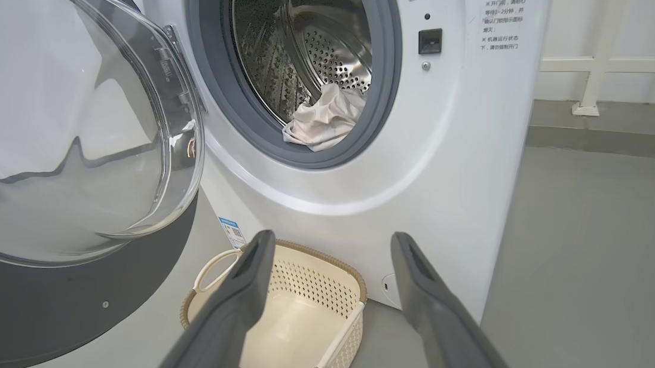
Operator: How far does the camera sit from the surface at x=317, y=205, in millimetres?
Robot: about 462 mm
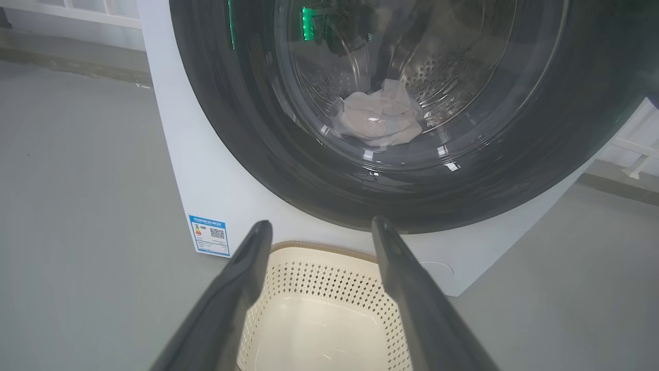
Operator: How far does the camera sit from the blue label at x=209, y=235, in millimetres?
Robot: about 447 mm
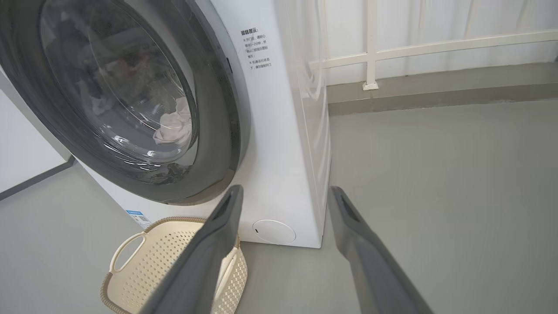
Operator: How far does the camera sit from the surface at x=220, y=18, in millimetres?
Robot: about 239 mm
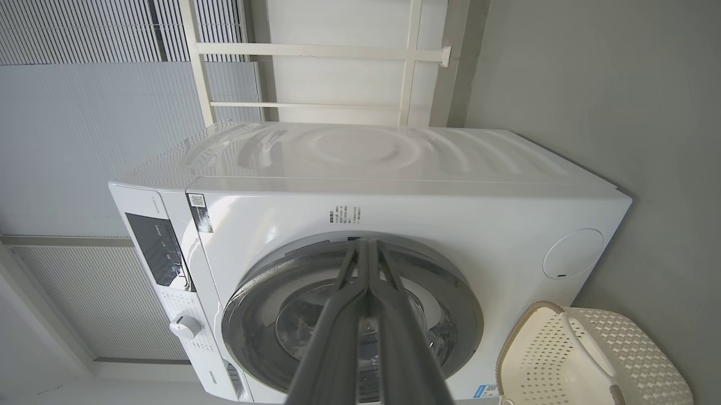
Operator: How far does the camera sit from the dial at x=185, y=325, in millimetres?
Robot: about 482 mm
